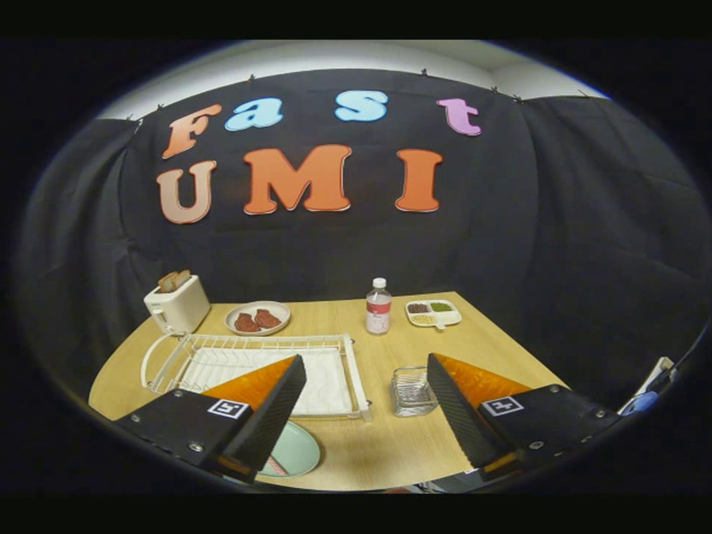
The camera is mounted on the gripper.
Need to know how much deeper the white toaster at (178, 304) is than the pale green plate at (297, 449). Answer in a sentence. The white toaster at (178, 304) is 264 mm farther back.
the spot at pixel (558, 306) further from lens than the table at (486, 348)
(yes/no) Yes.
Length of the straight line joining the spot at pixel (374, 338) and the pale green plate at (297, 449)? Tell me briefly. 382 mm or so.
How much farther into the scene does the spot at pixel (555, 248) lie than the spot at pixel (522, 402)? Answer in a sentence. The gap is 628 mm.
